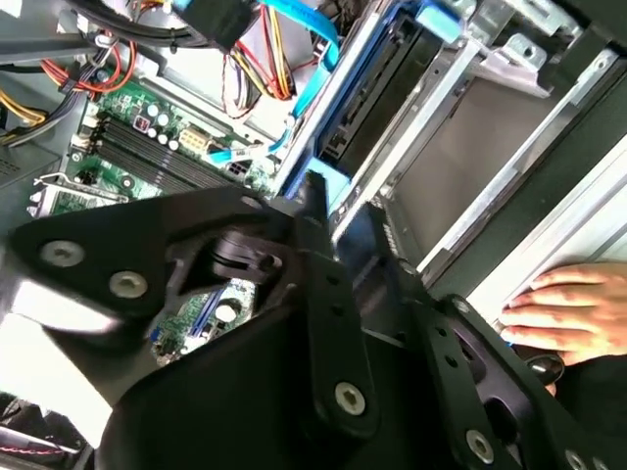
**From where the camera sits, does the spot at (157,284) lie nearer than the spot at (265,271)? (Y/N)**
Y

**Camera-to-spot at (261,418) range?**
Approximately 62mm.

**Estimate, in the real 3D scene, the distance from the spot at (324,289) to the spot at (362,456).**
About 35mm.

